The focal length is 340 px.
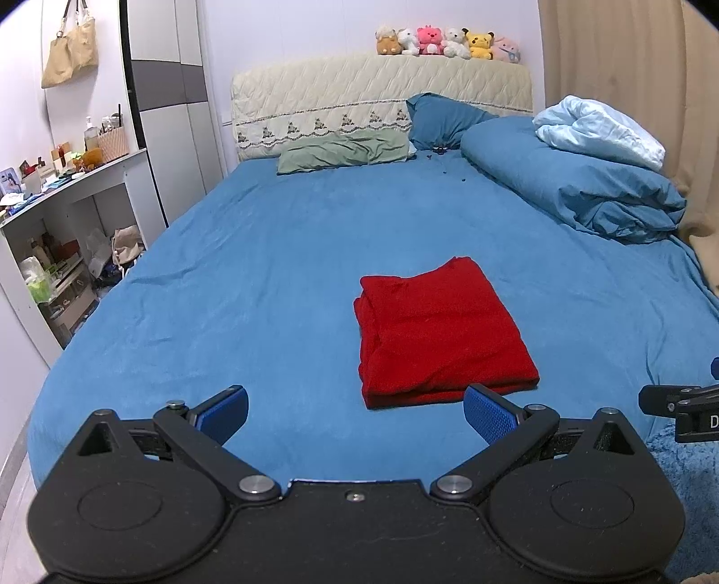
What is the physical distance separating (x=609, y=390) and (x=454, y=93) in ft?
6.087

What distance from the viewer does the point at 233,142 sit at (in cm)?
174.6

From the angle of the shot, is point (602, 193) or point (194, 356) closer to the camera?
point (194, 356)

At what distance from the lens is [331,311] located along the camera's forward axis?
1.433 feet

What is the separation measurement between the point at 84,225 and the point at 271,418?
1321 mm

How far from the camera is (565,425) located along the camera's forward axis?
8.6 centimetres

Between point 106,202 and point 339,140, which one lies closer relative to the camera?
point 106,202

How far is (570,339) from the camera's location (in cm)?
36.5

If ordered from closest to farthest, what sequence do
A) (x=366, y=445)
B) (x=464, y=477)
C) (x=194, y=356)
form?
(x=464, y=477) < (x=366, y=445) < (x=194, y=356)

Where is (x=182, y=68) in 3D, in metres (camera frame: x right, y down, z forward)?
(-0.905, -1.278, 1.222)

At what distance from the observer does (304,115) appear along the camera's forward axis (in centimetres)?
161.5

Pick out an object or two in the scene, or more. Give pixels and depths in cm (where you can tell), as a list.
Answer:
- red garment (438, 330)
- blue pillow (444, 119): 146.6 cm
- pale blue cloth (597, 130): 59.7 cm
- green pillow (346, 152): 138.5 cm
- blue bed sheet (252, 269): 54.9 cm
- bunched blue duvet (574, 179): 67.7 cm

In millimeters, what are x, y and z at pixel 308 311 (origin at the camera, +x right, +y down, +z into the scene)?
(-63, -4, 438)

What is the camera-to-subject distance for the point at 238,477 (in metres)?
0.063

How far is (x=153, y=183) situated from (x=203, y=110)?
796 mm

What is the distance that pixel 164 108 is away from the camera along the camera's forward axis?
1.132 m

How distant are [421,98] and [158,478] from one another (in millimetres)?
1937

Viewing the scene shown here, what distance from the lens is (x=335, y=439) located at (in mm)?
275
